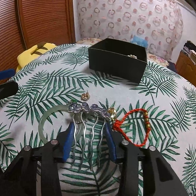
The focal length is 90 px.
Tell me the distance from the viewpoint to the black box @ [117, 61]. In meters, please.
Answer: roughly 0.180m
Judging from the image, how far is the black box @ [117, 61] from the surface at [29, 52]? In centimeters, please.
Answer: roughly 63.9cm
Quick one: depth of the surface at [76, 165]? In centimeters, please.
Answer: roughly 9.2cm
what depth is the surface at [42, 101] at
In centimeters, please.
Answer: roughly 15.6cm
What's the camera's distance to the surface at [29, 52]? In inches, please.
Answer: roughly 18.2in
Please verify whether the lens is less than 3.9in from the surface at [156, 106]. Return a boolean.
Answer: false
